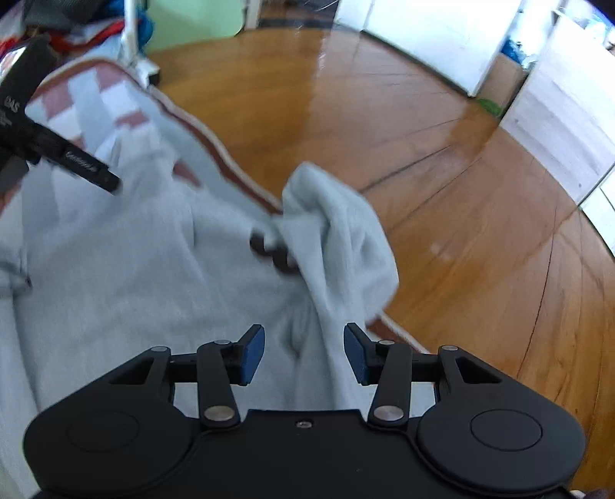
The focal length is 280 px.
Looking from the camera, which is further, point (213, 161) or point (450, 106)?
point (450, 106)

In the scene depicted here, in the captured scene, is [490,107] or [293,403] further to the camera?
[490,107]

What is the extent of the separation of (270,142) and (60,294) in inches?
13.92

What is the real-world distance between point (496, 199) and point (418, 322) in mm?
393

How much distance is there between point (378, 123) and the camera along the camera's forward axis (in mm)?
518

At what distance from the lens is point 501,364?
0.936ft

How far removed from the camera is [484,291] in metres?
0.341

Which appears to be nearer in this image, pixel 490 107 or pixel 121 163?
pixel 121 163

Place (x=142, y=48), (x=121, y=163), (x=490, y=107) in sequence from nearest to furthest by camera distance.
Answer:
(x=121, y=163) < (x=142, y=48) < (x=490, y=107)

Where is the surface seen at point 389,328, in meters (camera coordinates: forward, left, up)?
(0.283, -0.093, -0.069)

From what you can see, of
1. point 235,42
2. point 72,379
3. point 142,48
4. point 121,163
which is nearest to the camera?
point 72,379

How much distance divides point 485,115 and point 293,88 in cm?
81.6

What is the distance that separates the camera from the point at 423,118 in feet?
1.957

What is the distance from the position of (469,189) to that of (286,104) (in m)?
0.392

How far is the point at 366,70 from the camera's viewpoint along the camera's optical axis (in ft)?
2.320

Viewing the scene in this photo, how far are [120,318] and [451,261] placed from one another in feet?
1.332

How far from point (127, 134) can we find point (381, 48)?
1197mm

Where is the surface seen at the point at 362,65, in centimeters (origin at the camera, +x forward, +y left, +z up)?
(73.7, -19.5, 64.4)

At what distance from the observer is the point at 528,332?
320 millimetres

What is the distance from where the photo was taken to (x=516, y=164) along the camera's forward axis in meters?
0.645

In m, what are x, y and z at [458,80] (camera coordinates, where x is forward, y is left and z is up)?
(0.874, -0.666, 0.778)

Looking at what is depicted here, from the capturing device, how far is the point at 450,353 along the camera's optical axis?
8.3 cm

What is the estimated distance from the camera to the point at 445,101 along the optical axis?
2.431 ft
